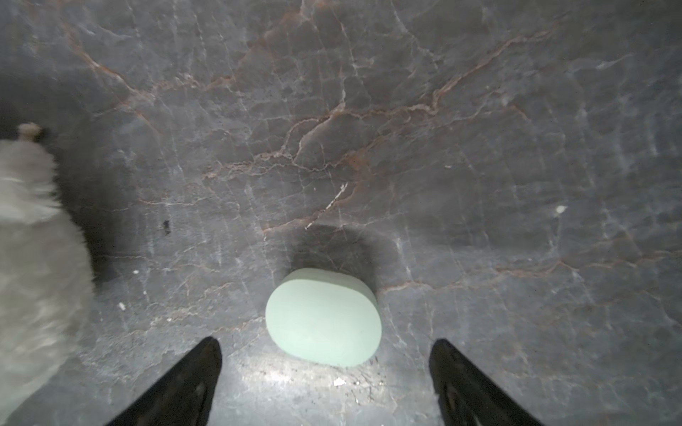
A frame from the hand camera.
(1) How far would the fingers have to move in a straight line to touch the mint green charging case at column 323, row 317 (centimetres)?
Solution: It measures 2.3 centimeters.
